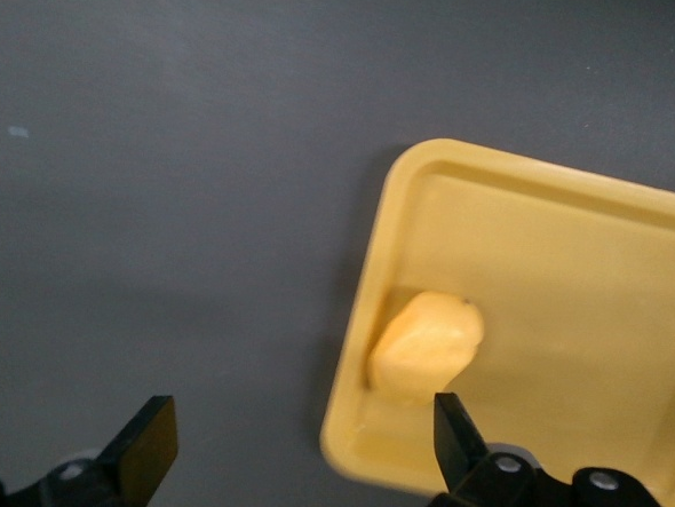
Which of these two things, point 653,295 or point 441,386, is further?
point 653,295

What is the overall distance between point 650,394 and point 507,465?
32.8 cm

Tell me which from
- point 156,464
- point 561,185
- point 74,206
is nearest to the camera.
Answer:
point 156,464

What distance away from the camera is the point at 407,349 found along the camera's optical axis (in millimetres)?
299

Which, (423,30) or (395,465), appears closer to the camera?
(423,30)

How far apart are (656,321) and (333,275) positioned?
250 mm

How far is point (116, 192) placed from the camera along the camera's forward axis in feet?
1.076

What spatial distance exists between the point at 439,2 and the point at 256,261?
0.222 meters

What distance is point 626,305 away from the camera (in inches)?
13.23

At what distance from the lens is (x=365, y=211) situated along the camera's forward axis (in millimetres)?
328

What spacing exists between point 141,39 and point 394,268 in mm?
240

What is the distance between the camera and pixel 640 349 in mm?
343

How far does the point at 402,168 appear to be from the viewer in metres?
0.295

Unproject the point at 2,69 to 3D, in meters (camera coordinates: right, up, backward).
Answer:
(-0.237, 0.130, -0.310)

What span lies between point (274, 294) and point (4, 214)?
0.214 metres

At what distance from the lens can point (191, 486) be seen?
38.2 centimetres

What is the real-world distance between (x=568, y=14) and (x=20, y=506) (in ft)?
1.220

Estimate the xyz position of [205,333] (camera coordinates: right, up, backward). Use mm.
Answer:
(-105, -64, -351)

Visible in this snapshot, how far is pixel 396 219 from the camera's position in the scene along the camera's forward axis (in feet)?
0.992

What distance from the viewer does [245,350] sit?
35.4 cm

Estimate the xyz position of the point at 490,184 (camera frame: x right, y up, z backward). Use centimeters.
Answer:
(10.8, 4.9, -31.5)

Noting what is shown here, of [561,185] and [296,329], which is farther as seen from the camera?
[296,329]

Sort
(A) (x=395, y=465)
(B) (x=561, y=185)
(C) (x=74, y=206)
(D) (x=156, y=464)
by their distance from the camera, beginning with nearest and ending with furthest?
(D) (x=156, y=464) < (B) (x=561, y=185) < (C) (x=74, y=206) < (A) (x=395, y=465)
